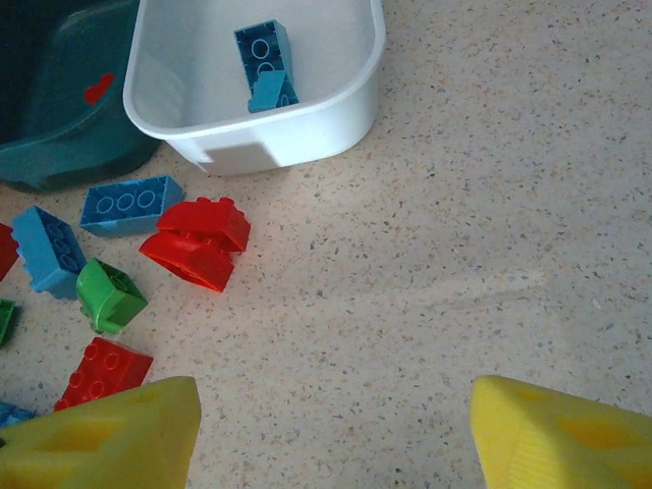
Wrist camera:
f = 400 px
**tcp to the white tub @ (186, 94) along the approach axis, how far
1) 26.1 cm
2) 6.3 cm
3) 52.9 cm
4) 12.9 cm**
1

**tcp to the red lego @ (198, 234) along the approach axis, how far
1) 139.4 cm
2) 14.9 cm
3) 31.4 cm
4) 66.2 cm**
2

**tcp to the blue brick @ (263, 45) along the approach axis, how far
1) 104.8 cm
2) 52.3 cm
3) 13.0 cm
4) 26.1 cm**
4

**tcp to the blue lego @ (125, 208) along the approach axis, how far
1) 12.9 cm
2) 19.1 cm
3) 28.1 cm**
2

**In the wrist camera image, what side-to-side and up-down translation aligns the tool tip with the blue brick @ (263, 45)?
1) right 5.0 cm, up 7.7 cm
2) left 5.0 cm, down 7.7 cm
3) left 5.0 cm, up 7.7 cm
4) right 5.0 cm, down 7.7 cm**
3

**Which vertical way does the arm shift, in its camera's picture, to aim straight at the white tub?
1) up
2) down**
1

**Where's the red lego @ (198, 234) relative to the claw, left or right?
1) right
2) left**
2

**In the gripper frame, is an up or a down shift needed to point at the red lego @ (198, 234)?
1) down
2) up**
1

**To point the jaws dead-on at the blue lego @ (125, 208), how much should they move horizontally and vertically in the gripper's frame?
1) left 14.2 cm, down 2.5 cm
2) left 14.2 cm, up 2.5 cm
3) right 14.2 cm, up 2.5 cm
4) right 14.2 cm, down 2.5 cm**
1

